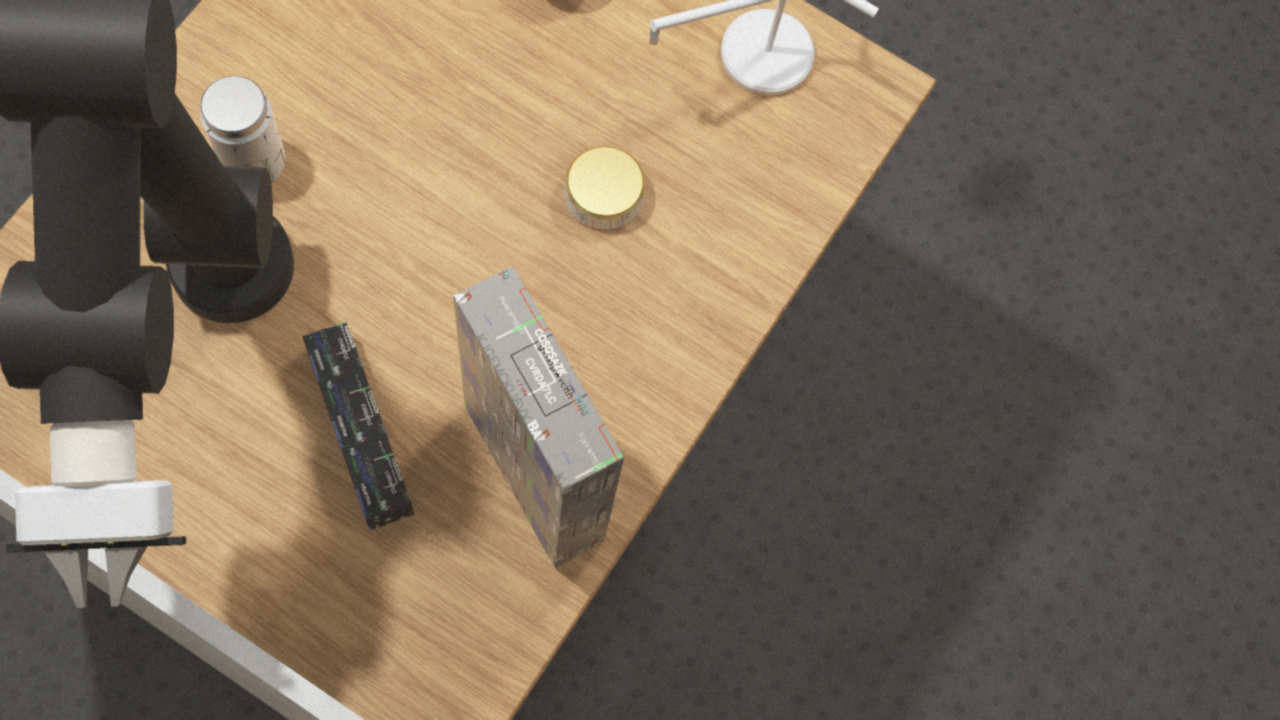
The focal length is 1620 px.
Is it more than 0.9m from the camera to the can near (604, 187)?
A) Yes
B) No
Answer: A
Which lies at a shorter distance from the camera: the box near (536, 417) or the jar near (242, 125)?
A) the jar
B) the box
Answer: B
is the point at (488, 383) more distant from the lens than the point at (744, 5)
A) Yes
B) No
Answer: B
depth of the point at (755, 715)
A) 4.70m
B) 2.46m
C) 9.01m
Answer: B
What's the range from the camera to the point at (266, 134)?
A) 2.27m
B) 1.62m
Answer: B
Is the point at (119, 476) more remote from the camera than the point at (594, 540)?
A) Yes
B) No
Answer: B
